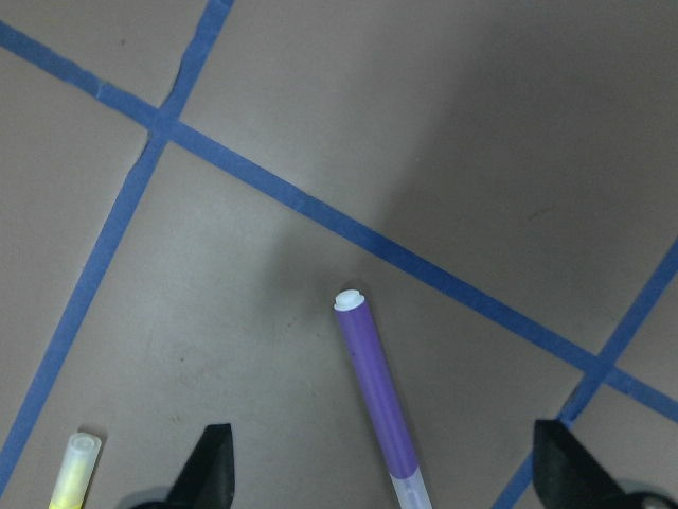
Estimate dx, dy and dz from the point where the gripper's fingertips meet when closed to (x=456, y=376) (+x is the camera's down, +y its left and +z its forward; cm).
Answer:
(0.3, -4.5, 8.8)

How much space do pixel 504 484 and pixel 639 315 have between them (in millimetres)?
111

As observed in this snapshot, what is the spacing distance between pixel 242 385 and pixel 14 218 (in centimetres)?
13.5

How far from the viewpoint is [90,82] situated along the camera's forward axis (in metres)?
0.220

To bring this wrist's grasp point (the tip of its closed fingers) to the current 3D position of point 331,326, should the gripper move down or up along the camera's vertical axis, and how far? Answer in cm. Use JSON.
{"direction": "up", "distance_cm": 2.3}

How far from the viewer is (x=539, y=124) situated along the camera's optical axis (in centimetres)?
22.3

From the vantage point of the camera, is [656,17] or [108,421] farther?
[108,421]

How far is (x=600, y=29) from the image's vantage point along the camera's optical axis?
0.215 meters

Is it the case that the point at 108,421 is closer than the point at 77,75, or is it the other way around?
the point at 77,75

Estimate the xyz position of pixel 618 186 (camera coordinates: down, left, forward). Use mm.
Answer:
(-33, -128, 228)

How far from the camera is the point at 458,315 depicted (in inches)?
9.50

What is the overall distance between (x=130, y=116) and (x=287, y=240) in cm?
9.0

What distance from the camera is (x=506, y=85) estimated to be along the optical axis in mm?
220

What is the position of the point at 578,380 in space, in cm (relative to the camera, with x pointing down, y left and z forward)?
(6.2, -12.0, 24.8)

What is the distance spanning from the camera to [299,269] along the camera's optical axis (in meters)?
0.237

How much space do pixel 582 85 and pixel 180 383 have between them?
238mm

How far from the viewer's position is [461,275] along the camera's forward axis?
0.778 ft

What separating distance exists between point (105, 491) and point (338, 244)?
183 millimetres

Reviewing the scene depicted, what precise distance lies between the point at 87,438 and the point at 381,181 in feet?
0.651

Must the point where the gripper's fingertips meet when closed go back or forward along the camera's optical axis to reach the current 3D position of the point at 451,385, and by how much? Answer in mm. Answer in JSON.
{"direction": "forward", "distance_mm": 89}

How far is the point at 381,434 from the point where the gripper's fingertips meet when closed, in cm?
9.2

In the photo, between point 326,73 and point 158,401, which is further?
point 158,401

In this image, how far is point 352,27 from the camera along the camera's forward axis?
21.5 centimetres

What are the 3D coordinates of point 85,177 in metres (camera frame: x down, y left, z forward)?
(-0.037, 0.119, 0.228)

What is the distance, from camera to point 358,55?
0.713 feet
